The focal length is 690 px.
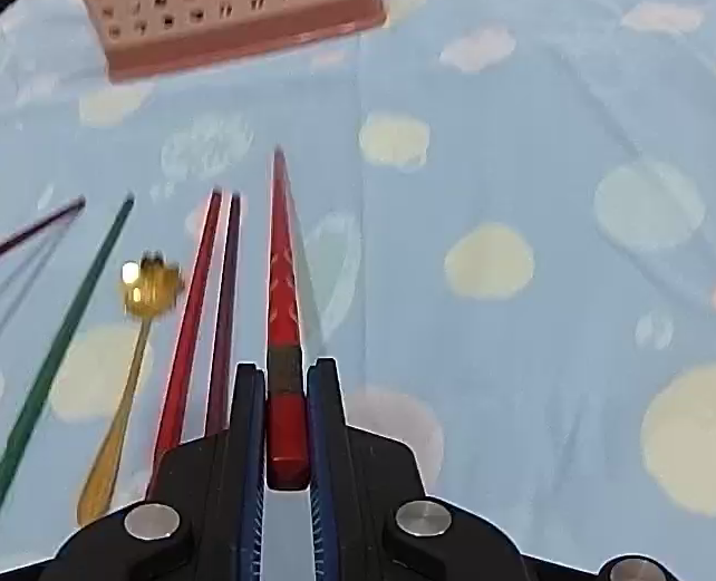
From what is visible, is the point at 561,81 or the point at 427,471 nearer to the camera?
the point at 427,471

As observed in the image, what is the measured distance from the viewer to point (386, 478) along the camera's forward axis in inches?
3.44

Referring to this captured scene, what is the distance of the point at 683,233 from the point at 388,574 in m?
0.215

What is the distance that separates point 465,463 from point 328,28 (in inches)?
11.51

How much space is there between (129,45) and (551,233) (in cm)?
29.4

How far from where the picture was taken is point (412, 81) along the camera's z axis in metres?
0.343

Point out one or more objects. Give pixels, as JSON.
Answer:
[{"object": "bright red chopstick", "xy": [283, 270]}]

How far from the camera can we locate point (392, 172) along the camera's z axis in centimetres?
29.9

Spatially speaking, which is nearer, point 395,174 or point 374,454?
point 374,454

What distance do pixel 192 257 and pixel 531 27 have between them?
0.225 meters

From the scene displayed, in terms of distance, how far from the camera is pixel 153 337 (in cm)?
26.4

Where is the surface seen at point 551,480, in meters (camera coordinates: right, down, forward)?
(0.058, 0.057, 0.194)

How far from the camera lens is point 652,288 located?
0.231 m

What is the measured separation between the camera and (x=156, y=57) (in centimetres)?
40.7

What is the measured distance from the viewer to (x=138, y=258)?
0.977 feet

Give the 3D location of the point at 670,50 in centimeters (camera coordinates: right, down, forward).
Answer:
(16.6, -11.9, 31.9)

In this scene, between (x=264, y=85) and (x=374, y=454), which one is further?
(x=264, y=85)

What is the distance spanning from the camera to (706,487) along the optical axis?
18.0 cm
